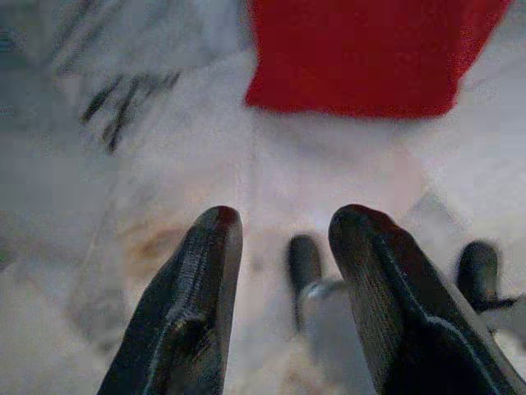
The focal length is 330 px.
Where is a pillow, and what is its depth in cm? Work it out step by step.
Position in the image: (369, 53)
Edges: (257, 59), (476, 59)
Span in the image = 476 - 257 = 219 px
Actual span: about 32.2 cm
Depth = focal length * actual span / span in the image = 330 * 32.2 / 219 = 48.5 cm
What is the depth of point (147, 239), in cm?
65.0
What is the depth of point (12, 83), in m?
0.780
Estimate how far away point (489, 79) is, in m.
0.636
